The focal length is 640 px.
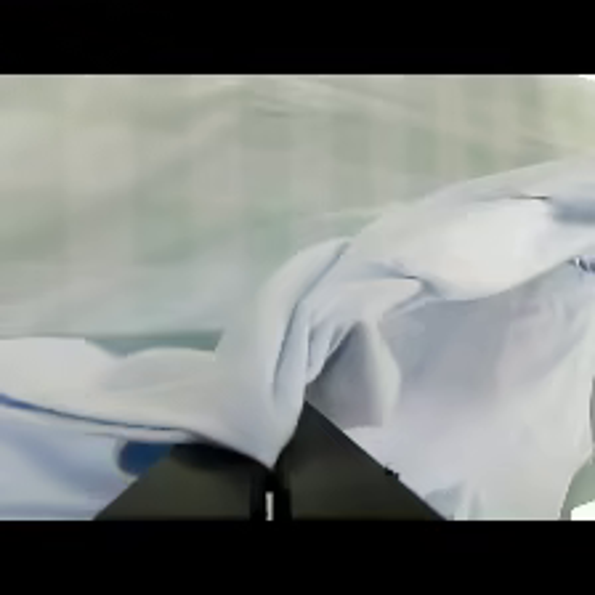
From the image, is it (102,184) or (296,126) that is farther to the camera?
(296,126)

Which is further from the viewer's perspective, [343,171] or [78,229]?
[343,171]

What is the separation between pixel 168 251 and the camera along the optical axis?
1.293 ft

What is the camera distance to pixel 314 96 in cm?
46.7

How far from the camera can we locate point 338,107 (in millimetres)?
480

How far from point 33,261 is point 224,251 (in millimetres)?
122

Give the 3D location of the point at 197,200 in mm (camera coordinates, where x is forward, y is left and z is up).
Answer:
(408, 51, 69)

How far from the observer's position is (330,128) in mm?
474

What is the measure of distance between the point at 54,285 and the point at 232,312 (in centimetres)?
11.6

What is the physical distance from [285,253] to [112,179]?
0.425 ft

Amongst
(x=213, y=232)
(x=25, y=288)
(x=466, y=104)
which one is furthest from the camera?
(x=466, y=104)

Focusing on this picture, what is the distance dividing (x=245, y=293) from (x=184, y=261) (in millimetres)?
48

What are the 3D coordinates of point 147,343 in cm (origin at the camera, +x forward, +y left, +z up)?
(38.0, 7.7, -2.2)

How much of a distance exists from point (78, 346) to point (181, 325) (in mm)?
66

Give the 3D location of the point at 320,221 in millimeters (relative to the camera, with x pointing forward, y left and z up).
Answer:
(464, -31, 63)

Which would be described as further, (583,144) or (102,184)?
(583,144)

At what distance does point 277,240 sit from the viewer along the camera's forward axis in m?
0.44

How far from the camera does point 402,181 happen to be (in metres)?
0.51

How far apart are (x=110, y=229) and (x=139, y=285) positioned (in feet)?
0.12

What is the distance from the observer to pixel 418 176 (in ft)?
1.73

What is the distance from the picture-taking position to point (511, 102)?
1.993ft

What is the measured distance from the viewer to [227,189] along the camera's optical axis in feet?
1.38

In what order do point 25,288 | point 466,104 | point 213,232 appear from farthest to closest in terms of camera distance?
point 466,104 > point 213,232 > point 25,288
